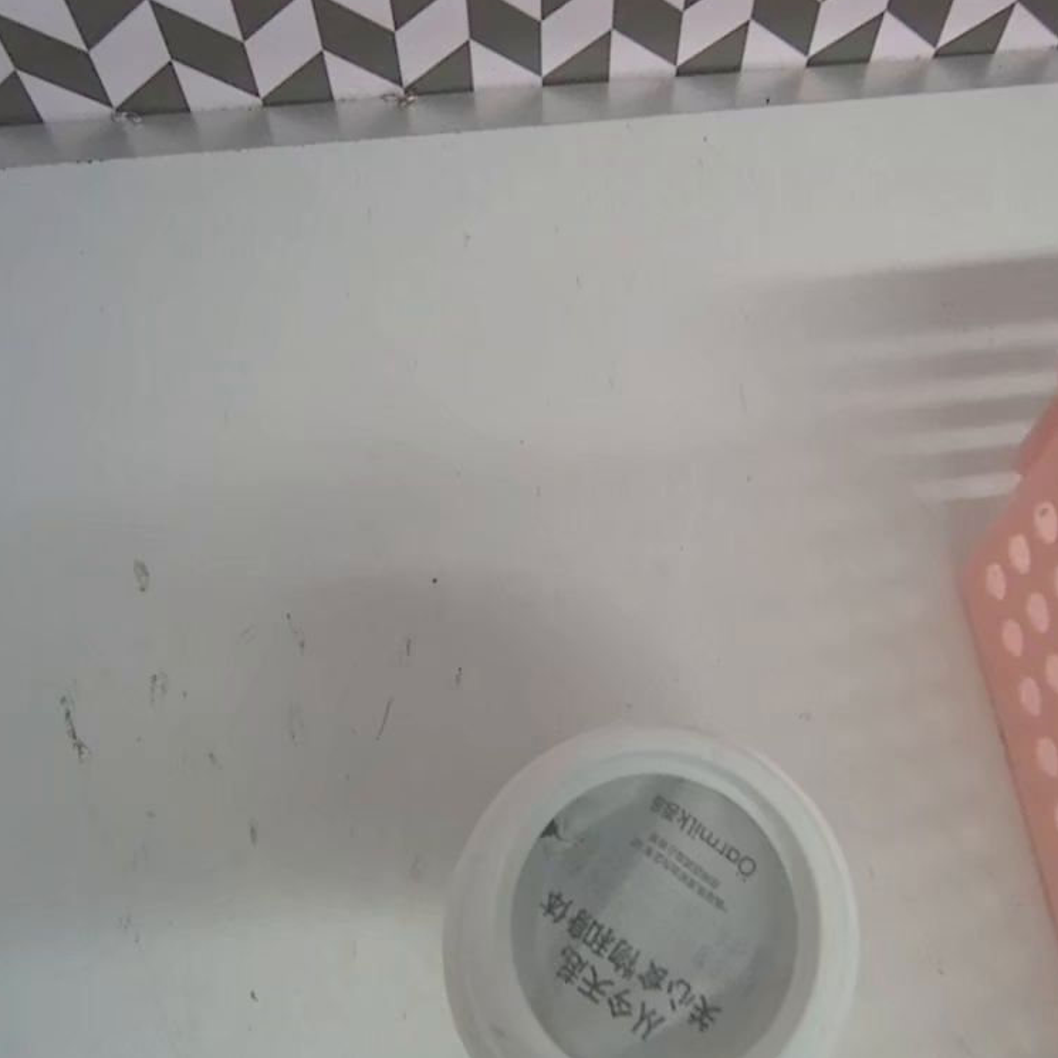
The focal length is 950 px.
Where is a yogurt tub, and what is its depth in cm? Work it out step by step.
Position in the image: (651, 899)
Edges: (446, 945), (857, 945)
Apparent span = 857 - 446 = 411 px
Real span ≈ 7.0 cm
Depth = focal length · real span / apparent span = 950 · 7.0 / 411 = 16.2 cm
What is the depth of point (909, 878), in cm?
24.3
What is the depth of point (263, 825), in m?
0.242
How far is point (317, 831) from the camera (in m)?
0.243
